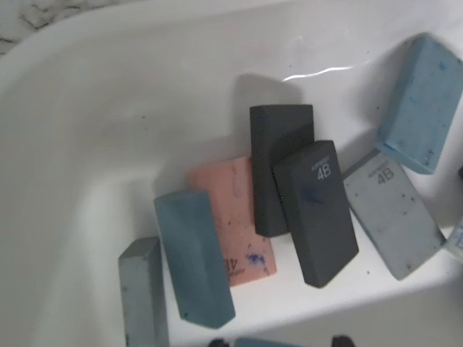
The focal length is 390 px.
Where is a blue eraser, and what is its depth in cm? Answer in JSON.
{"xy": [413, 129], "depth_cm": 14.1}
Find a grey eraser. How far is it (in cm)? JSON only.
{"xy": [141, 262], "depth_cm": 12.7}
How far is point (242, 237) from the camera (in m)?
0.141
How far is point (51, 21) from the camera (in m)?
0.143
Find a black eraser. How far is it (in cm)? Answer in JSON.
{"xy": [308, 175], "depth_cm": 13.4}
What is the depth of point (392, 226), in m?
0.147
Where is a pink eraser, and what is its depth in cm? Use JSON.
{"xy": [223, 177], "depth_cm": 14.1}
